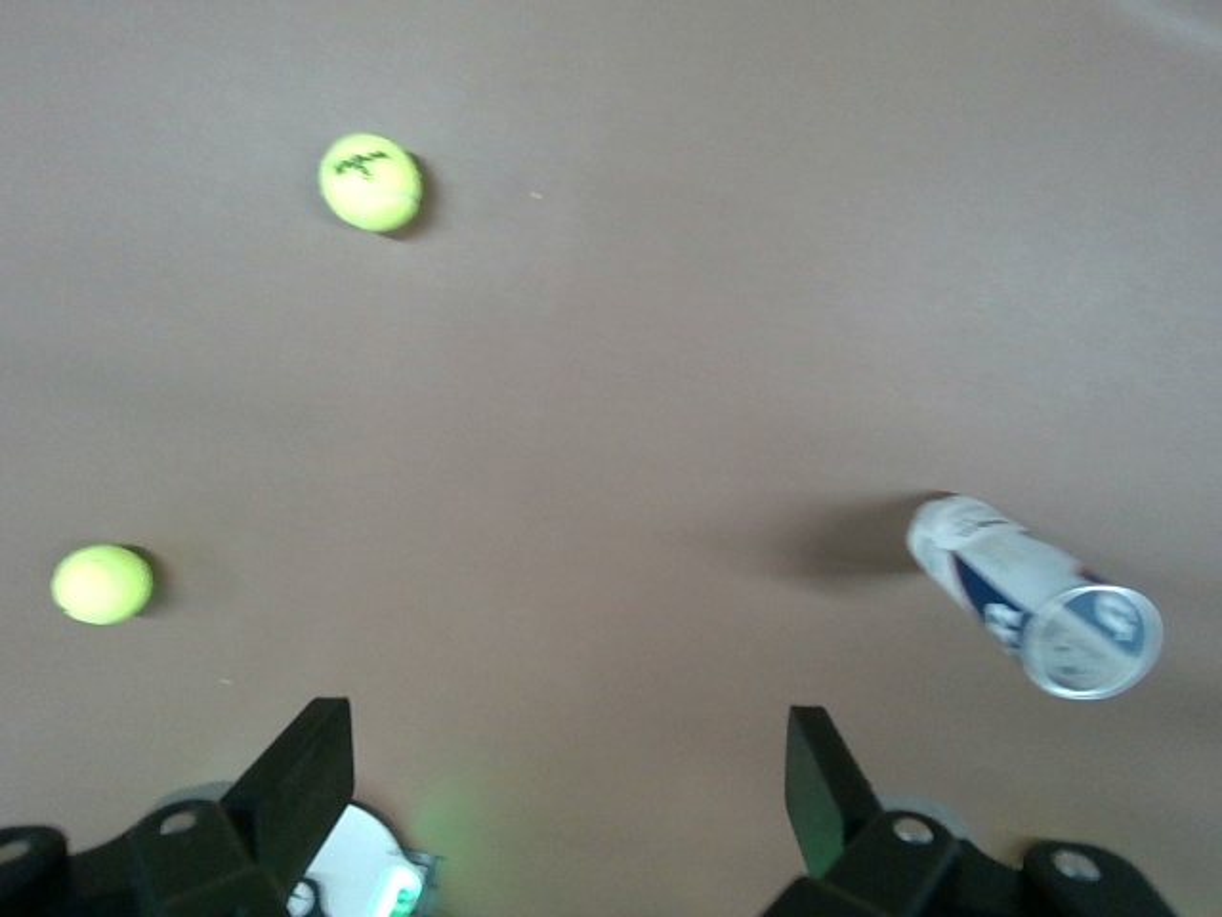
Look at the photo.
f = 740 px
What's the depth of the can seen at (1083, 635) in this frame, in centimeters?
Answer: 43.8 cm
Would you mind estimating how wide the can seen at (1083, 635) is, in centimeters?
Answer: 7.5 cm
